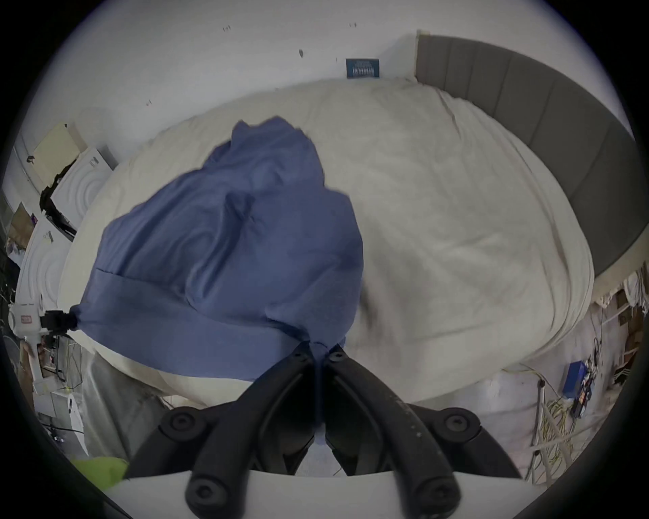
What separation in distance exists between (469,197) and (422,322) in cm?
20.5

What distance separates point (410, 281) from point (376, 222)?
0.264 ft

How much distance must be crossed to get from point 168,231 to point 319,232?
0.252 meters

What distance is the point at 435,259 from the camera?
0.192m

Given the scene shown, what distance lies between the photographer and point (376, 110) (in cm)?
36.8

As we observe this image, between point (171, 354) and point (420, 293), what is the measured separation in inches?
11.43

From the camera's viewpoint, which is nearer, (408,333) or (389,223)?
(408,333)

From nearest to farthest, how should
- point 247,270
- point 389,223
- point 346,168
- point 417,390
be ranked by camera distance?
1. point 417,390
2. point 247,270
3. point 389,223
4. point 346,168

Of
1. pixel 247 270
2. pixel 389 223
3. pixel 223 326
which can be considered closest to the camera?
pixel 223 326

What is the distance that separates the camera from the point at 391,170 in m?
0.259

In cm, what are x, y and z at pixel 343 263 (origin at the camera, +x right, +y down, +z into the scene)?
(1.8, 0.3, 18.2)

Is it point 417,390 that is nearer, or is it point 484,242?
point 417,390

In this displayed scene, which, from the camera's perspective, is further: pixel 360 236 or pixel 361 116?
pixel 361 116

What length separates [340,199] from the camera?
231mm

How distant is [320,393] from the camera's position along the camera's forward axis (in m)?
0.084

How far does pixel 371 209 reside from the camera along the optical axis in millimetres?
229

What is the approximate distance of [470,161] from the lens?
0.843 ft

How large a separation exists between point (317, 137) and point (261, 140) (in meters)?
0.107

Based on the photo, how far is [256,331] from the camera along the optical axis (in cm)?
16.6

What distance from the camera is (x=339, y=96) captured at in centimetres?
45.4

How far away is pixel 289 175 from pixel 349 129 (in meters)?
0.187

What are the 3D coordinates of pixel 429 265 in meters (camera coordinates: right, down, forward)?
(0.115, 0.005, 0.190)

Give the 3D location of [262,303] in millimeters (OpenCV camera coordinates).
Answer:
(-61, 43, 179)
